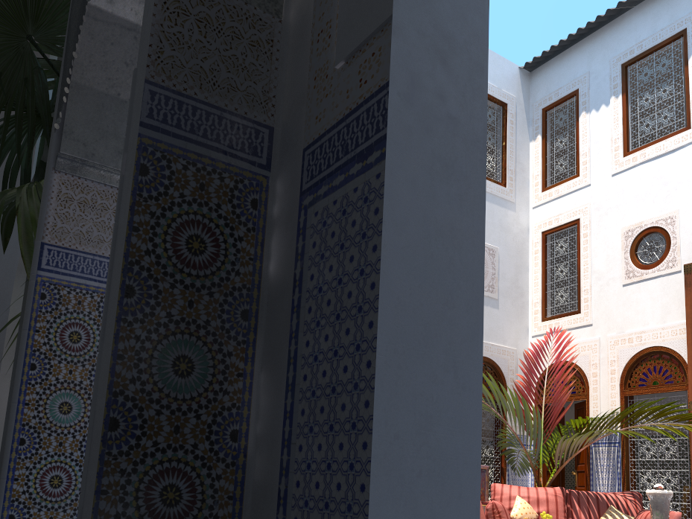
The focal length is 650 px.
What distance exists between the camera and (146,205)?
120 centimetres

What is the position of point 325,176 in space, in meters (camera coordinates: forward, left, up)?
(1.16, 0.04, 0.14)

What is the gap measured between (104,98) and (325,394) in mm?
1724

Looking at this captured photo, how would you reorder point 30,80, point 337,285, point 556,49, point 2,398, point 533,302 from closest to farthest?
point 337,285
point 30,80
point 2,398
point 533,302
point 556,49

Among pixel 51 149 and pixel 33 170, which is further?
pixel 33 170

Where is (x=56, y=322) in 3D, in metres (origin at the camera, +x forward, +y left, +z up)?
(2.08, 0.92, -0.20)

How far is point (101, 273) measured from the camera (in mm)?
2198

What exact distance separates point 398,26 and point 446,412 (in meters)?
0.43

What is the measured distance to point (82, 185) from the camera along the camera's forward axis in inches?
88.7

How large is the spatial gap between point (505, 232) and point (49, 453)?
18.5 ft

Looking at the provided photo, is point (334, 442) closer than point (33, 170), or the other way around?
point (334, 442)

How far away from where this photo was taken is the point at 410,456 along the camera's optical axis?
2.10ft

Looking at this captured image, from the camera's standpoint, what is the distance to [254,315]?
4.14 feet

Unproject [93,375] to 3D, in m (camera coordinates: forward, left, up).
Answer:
(2.09, 0.82, -0.37)

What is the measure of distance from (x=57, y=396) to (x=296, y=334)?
125 cm

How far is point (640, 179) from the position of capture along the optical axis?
6.13 metres

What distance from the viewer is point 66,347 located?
207cm

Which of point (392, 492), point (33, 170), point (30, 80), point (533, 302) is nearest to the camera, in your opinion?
point (392, 492)

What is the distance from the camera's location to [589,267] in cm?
632

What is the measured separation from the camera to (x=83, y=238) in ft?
7.23

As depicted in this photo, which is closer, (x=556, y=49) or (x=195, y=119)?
(x=195, y=119)

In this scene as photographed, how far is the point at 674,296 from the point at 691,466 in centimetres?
144

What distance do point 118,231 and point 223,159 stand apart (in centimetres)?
28
